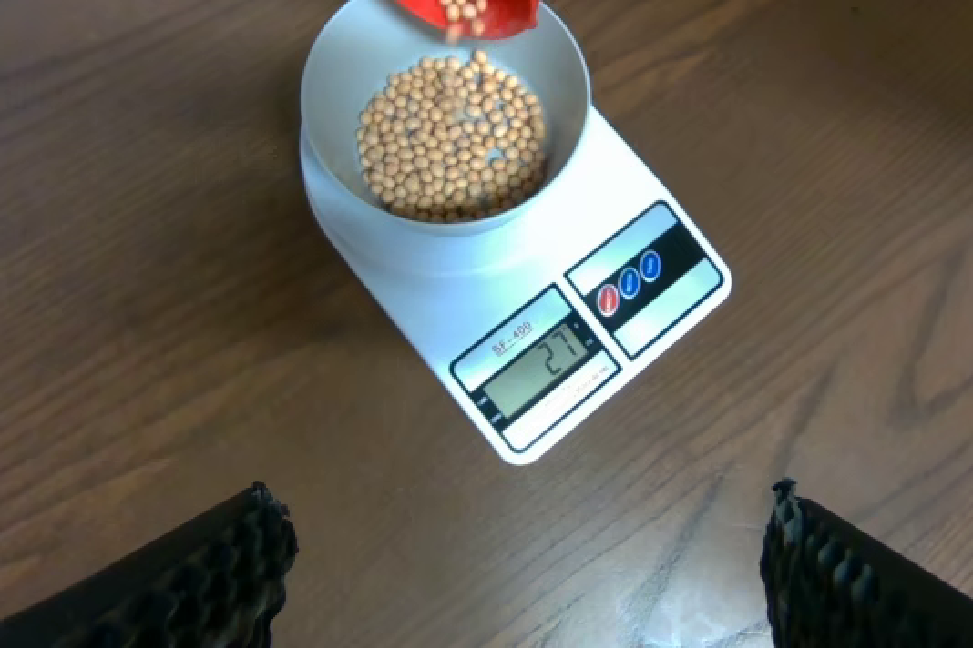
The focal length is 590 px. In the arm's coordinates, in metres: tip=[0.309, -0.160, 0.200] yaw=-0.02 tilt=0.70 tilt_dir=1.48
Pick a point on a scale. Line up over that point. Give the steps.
Scale: pixel (631, 206)
Where the gripper would land: (504, 485)
Offset right in the image: about 0.062 m
Offset up in the image: about 0.141 m
Image right, in the arm's axes = (cos(yaw), sin(yaw)) = (cos(-0.02), sin(-0.02)) = (1.000, -0.020)
Image up, in the arm's axes = (-sin(yaw), cos(yaw)) = (0.020, 1.000)
Move = offset right * image right + offset up * image up = 0.062 * (1.000, -0.020) + 0.141 * (0.020, 1.000) = (0.065, 0.140) m
Target = tip + move = (0.309, -0.160) + (0.065, 0.140) = (0.374, -0.020) m
Length of the move = sqrt(0.065^2 + 0.140^2) = 0.154 m
Already lined up (within 0.02 m)? 0.154 >= 0.02, so no
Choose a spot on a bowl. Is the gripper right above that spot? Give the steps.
Bowl: pixel (339, 88)
Where the gripper would land: (504, 485)
Offset right in the image: about -0.078 m
Offset up in the image: about 0.172 m
Image right, in the arm's axes = (cos(yaw), sin(yaw)) = (cos(-0.02), sin(-0.02)) = (1.000, -0.020)
Image up, in the arm's axes = (-sin(yaw), cos(yaw)) = (0.020, 1.000)
Move = offset right * image right + offset up * image up = -0.078 * (1.000, -0.020) + 0.172 * (0.020, 1.000) = (-0.075, 0.174) m
Target = tip + move = (0.309, -0.160) + (-0.075, 0.174) = (0.234, 0.014) m
Length of the move = sqrt((-0.075)^2 + 0.174^2) = 0.189 m
Lined up (within 0.02 m)? 0.189 >= 0.02, so no
